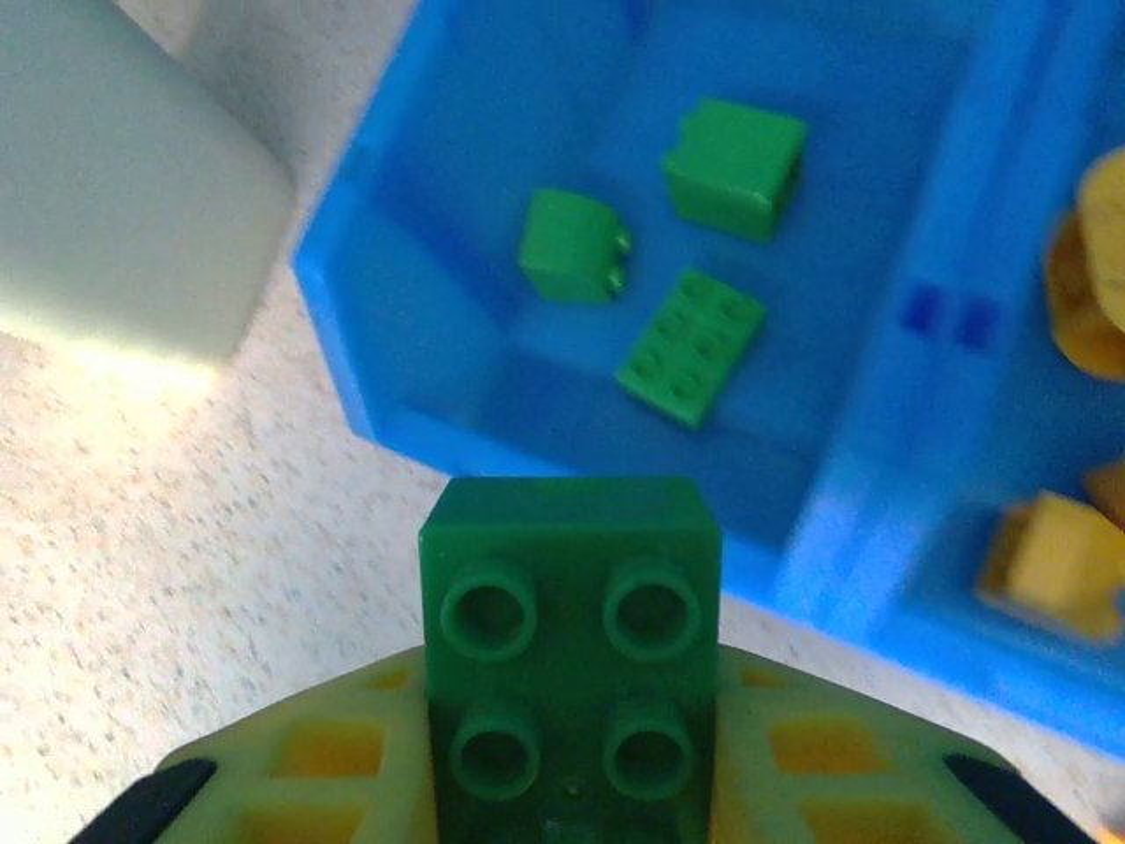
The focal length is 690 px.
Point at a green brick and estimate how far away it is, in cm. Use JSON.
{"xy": [572, 588], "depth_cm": 7.0}
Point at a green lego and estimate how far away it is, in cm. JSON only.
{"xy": [677, 370], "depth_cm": 23.7}
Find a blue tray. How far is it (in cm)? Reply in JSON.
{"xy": [904, 403], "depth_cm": 13.0}
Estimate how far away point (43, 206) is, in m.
0.230
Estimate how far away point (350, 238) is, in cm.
17.9
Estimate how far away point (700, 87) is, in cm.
28.1
